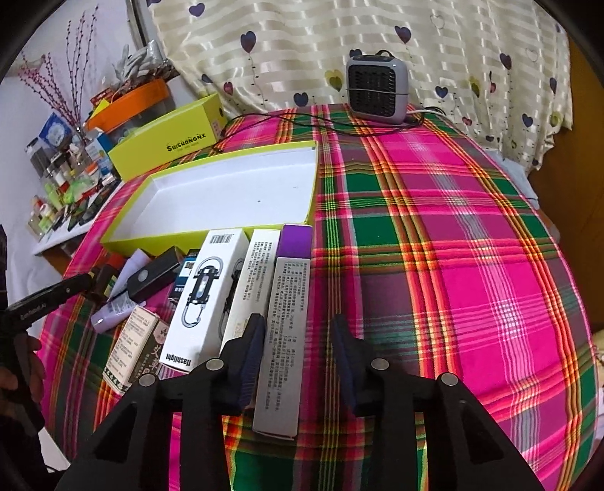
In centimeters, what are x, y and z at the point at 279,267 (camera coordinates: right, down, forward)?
(-1.3, 0.5, 14.9)

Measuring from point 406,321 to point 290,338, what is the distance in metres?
0.08

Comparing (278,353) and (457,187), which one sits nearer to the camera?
(278,353)

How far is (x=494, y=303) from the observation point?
0.442 feet

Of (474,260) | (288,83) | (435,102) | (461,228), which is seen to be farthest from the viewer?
(435,102)

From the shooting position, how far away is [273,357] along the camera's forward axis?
11.4 cm

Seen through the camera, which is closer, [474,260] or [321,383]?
[321,383]

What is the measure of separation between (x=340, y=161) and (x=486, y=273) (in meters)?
0.22

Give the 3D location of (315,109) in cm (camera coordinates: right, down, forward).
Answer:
(3.5, -34.8, 46.0)

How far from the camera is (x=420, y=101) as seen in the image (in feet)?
1.72

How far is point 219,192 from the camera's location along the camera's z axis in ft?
0.92

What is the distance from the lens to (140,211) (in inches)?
11.77

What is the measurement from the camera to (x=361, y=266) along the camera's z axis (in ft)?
0.59

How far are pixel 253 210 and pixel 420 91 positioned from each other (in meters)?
0.69

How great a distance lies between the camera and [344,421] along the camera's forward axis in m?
0.11

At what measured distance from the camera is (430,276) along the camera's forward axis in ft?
0.54

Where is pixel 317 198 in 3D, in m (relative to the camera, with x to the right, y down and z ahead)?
(0.018, -0.066, 0.242)

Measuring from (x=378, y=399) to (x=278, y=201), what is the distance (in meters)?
0.22

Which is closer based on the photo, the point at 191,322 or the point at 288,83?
the point at 191,322

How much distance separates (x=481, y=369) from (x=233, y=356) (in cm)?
15.7

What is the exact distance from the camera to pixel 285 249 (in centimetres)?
15.7

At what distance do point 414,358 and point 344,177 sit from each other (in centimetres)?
20.9

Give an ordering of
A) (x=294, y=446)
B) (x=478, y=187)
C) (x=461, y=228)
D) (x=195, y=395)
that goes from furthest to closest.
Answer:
(x=478, y=187)
(x=461, y=228)
(x=294, y=446)
(x=195, y=395)
